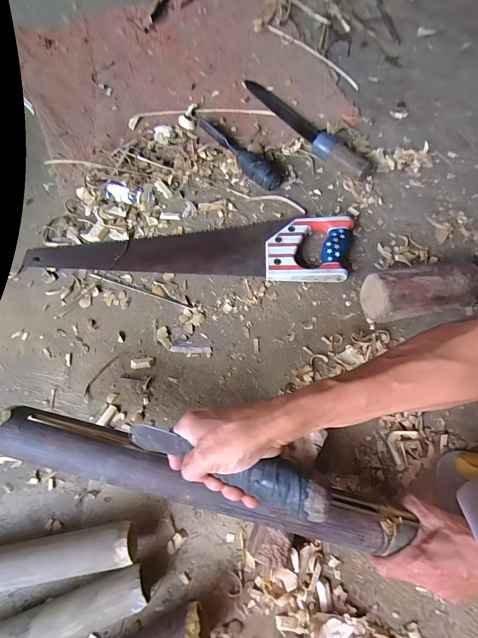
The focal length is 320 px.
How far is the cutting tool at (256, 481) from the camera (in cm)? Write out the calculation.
Opposite edges: (134, 425), (330, 507)
Actual span across the view ≈ 19.2 cm
Apparent span = √((330 - 134)² + (507 - 425)²) = 212 px
Depth = focal length × actual span / apparent span = 320 × 19.2 / 212 = 29.0 cm
